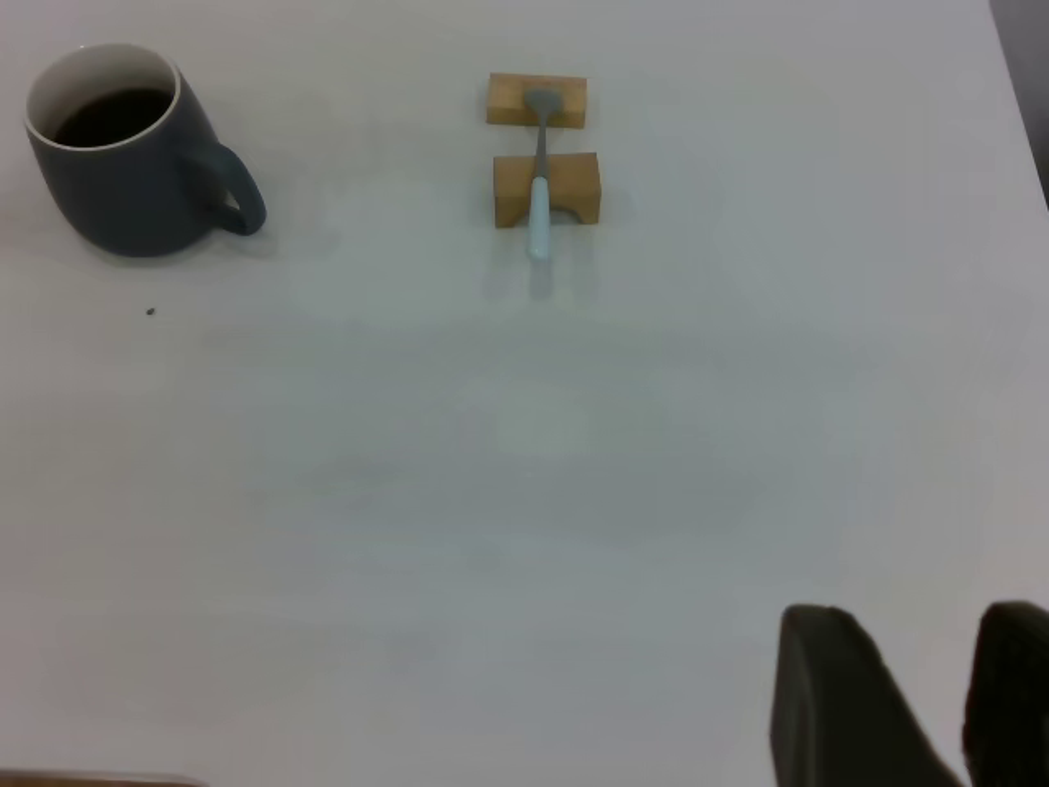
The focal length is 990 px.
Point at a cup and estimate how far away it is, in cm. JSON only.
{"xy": [123, 182], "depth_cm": 51.7}
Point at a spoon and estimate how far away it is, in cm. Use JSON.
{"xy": [540, 205], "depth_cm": 55.6}
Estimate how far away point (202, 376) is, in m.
0.535
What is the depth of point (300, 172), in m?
0.601
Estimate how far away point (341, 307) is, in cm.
55.7
